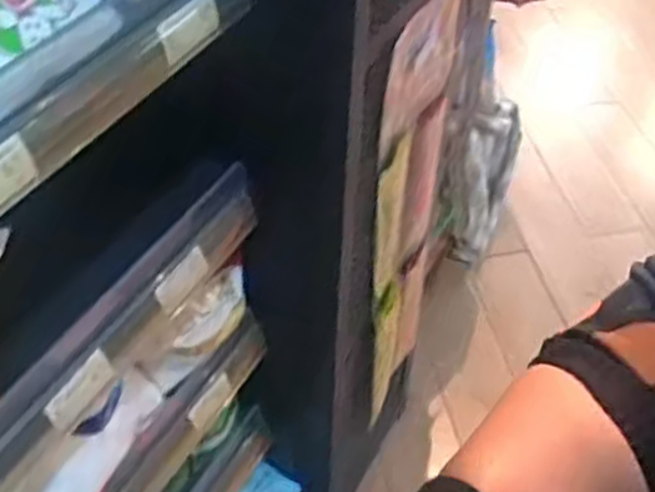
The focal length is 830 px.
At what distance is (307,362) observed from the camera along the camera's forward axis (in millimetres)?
1185

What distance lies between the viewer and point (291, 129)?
0.977 m

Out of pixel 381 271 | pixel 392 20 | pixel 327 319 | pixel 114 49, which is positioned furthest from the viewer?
pixel 327 319

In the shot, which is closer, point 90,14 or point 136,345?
point 90,14

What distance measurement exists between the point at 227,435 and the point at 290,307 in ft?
0.597

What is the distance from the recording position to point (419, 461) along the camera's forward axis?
4.886 feet

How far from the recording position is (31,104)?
52.3 centimetres

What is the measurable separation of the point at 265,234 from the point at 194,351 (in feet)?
0.698

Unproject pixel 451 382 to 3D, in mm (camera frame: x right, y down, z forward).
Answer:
(237, 258, 1638)

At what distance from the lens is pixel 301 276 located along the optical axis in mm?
1096

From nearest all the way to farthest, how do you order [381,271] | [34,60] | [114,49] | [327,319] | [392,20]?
[34,60]
[114,49]
[392,20]
[381,271]
[327,319]

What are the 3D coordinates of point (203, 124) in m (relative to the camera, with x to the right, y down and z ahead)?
(-0.143, -0.141, 0.946)

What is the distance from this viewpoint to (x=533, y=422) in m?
0.330

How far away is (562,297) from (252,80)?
3.478 ft

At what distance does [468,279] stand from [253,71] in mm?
942

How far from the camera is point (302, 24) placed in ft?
2.851

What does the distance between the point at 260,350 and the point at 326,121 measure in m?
0.282

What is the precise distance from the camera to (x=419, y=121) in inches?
37.68

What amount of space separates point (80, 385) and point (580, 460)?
0.484 m

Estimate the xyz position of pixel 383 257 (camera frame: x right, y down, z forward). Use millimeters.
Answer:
(68, 13, 1019)

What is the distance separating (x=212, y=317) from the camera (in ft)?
2.969

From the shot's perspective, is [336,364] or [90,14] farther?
[336,364]

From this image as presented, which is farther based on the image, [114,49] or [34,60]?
[114,49]
